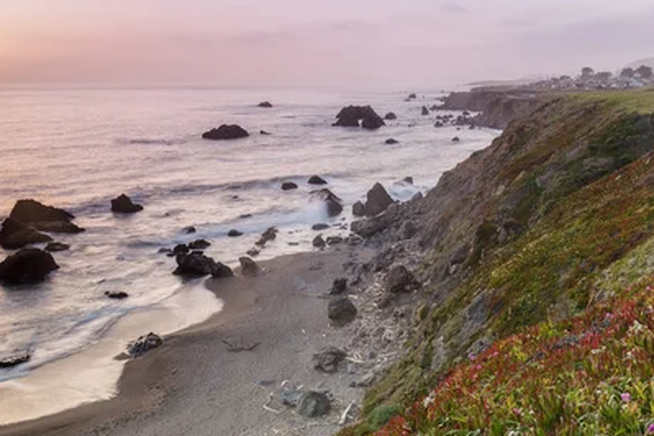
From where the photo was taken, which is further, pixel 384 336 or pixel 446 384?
pixel 384 336

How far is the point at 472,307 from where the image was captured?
17538mm

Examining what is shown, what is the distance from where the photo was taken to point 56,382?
88.5ft

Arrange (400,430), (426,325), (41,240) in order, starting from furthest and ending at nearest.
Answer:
(41,240), (426,325), (400,430)

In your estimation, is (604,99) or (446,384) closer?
(446,384)

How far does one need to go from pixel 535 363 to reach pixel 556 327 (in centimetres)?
180

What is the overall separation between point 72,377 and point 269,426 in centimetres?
1270

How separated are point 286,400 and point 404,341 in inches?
257

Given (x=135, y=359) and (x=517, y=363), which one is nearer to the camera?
(x=517, y=363)

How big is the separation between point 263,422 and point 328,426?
3208 mm

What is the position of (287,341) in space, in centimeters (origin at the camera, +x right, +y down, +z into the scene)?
(-210, 707, 2849)

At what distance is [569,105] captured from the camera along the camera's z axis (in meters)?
45.1

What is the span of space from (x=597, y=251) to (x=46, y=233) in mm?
54737

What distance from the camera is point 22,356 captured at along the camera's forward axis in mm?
29548

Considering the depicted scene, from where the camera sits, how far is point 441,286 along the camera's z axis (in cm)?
2596

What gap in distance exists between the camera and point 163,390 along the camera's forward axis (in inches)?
992

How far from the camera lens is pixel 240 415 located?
22031 mm

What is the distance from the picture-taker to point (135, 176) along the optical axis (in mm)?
84209

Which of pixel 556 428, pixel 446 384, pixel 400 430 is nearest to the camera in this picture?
pixel 556 428

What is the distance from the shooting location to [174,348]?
29.3m

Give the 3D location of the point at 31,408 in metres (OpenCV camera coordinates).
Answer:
(-13.57, 8.96, 24.90)

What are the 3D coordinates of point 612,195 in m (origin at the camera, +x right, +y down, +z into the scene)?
(12.01, -0.94, 19.41)

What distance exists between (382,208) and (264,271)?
19634mm
